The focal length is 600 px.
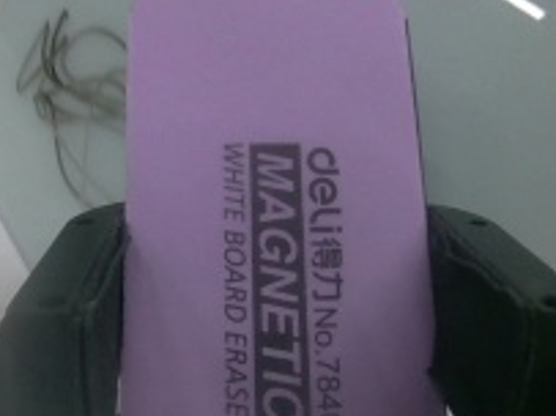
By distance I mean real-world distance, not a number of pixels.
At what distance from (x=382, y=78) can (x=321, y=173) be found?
0.058ft

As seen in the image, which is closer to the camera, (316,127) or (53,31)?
(316,127)

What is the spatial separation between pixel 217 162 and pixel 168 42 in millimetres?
20

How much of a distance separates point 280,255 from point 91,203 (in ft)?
0.43

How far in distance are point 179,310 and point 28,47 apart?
7.08 inches

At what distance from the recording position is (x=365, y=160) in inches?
3.37

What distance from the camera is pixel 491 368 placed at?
72 millimetres

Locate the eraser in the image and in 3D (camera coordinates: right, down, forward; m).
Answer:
(275, 266), at (-0.001, 0.008, 0.081)

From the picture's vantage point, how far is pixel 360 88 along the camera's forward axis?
8.8cm

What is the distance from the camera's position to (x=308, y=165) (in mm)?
84

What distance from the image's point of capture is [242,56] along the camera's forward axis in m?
0.09

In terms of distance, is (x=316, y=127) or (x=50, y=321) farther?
(x=316, y=127)

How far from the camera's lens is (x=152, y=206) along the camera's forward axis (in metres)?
0.08

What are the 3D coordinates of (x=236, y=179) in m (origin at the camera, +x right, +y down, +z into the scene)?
(-0.006, -0.004, 0.084)

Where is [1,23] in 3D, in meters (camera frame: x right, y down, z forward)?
(-0.112, -0.075, 0.231)

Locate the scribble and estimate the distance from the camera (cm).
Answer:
[69, 91], 20.6 cm

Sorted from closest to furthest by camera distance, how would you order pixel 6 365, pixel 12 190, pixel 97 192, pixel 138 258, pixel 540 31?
pixel 6 365 → pixel 138 258 → pixel 540 31 → pixel 97 192 → pixel 12 190

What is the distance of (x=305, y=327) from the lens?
7.9 centimetres

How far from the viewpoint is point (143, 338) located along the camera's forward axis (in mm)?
79
